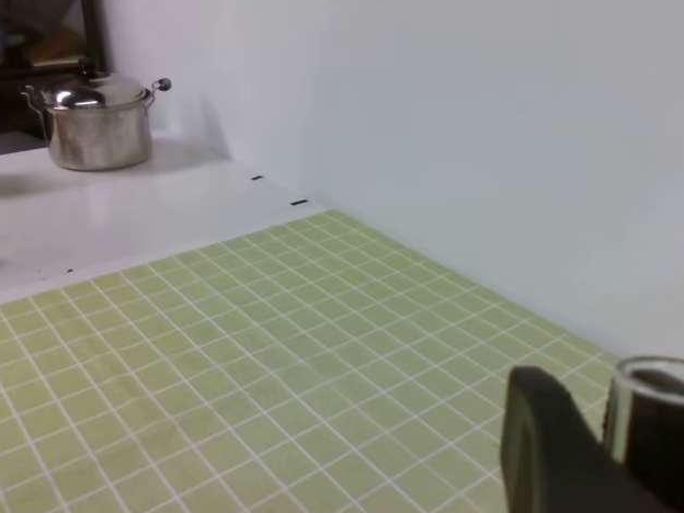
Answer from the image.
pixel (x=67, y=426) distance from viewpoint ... 63.2cm
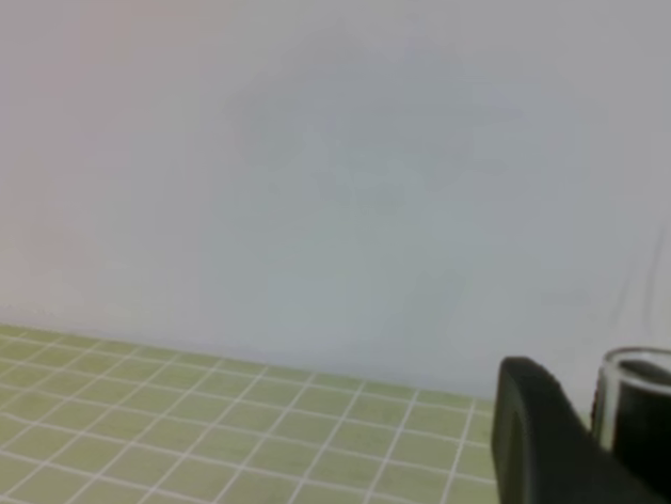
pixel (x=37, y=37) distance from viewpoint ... 57.5cm
